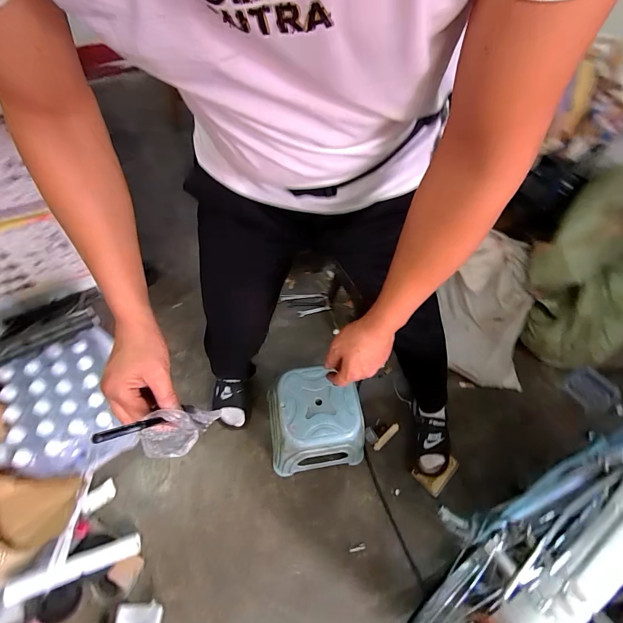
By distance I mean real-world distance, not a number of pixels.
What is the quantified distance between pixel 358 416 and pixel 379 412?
0.26 meters

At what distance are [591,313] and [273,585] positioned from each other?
4.202 ft

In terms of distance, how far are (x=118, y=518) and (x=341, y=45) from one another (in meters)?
1.15

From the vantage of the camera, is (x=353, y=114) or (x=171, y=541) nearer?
(x=353, y=114)

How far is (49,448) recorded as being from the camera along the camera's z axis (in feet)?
2.65

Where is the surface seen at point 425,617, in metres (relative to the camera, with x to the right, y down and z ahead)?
(0.249, 0.666, 0.728)

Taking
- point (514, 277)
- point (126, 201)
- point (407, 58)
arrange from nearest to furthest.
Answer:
point (407, 58), point (126, 201), point (514, 277)

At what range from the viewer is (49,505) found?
86.2cm

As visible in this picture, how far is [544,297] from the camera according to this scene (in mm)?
1165

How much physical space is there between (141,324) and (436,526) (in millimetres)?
987

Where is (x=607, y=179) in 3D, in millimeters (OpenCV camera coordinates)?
(925, -411, 1045)

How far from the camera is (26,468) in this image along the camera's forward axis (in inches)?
31.10

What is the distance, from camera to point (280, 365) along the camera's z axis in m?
1.18

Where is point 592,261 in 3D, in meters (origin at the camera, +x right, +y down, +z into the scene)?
(0.877, -0.155, 1.045)

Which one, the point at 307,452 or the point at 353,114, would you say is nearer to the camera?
the point at 353,114

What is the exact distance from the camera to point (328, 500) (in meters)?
0.98

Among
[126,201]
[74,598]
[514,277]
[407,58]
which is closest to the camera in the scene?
[407,58]

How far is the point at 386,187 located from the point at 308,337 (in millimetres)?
855

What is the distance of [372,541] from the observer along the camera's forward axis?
36.43 inches

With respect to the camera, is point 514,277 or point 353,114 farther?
point 514,277

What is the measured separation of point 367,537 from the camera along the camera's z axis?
93.0 cm

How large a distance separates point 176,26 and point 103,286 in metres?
0.29

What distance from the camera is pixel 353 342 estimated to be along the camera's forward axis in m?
0.47
